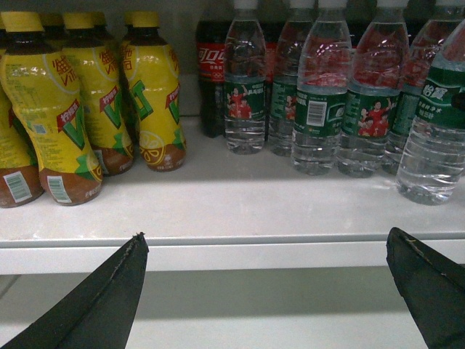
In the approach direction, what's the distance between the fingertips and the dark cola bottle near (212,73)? ~41.2 centimeters
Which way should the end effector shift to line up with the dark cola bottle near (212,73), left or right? left
